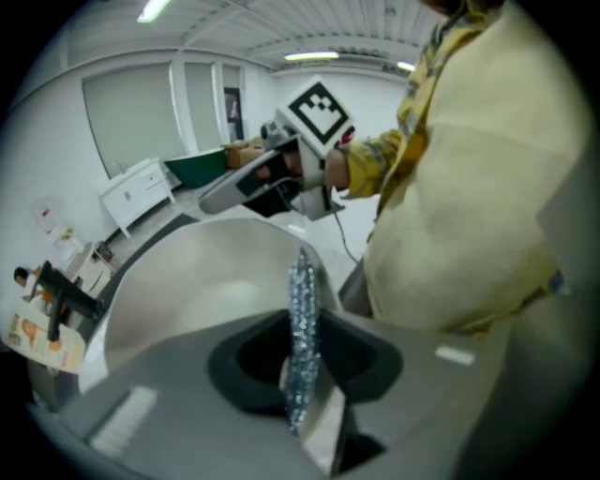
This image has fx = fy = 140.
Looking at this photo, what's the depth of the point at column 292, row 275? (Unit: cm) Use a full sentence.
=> The point at column 292, row 275 is at a depth of 10.3cm.
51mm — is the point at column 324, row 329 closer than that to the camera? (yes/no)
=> No
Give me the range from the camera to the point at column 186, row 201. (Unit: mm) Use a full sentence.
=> The estimated depth of the point at column 186, row 201 from the camera is 1899mm.
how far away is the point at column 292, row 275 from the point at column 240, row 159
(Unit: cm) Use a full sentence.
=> A straight line from the point at column 240, row 159 to the point at column 292, row 275 would be 319.5cm long.
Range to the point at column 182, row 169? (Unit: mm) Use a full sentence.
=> The estimated depth of the point at column 182, row 169 from the camera is 1838mm.
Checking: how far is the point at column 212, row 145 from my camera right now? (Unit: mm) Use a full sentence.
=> From the lens, the point at column 212, row 145 is about 2596mm away.
